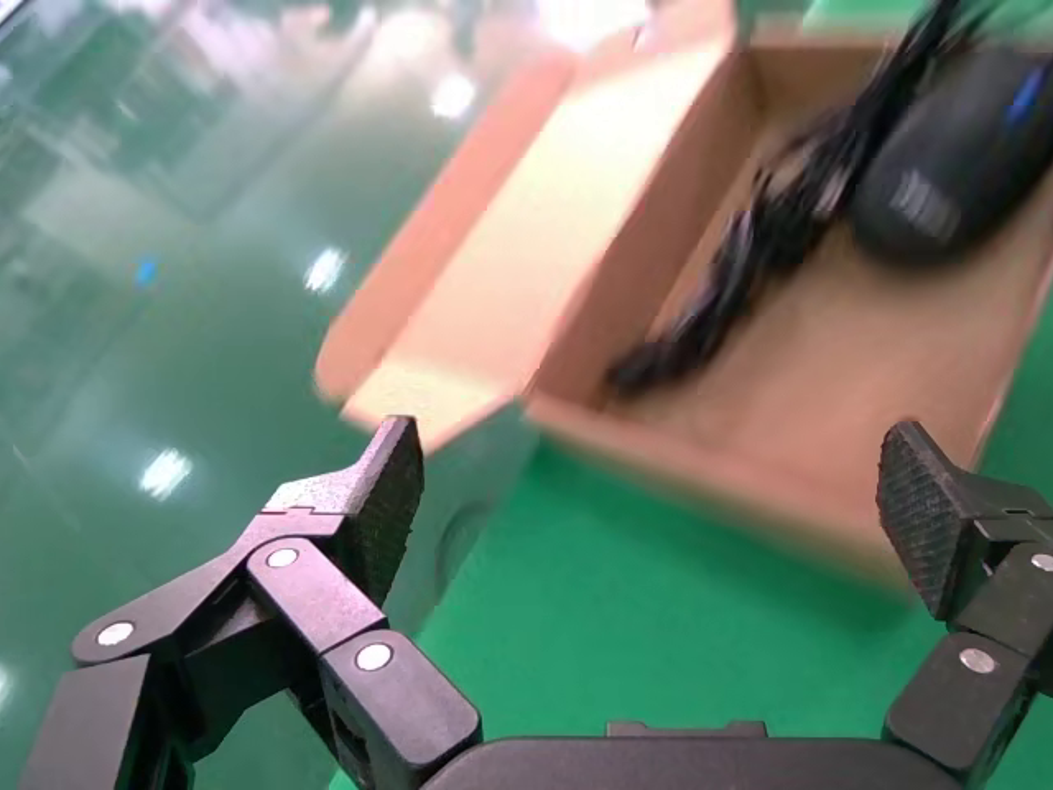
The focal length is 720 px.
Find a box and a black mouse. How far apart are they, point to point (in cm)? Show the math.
Box: pixel (555, 246), depth: about 42.6 cm
Black mouse: pixel (981, 135), depth: about 30.0 cm
Gap across the image: about 19.0 cm
Depth gap = 42.6 - 30.0 = 12.6 cm
Straight-line distance = sqrt(gap across the image^2 + depth gap^2) = sqrt(19.0^2 + 12.6^2) = 22.8 cm
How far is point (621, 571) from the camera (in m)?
0.328
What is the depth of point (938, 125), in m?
0.308
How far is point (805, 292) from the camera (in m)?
0.348
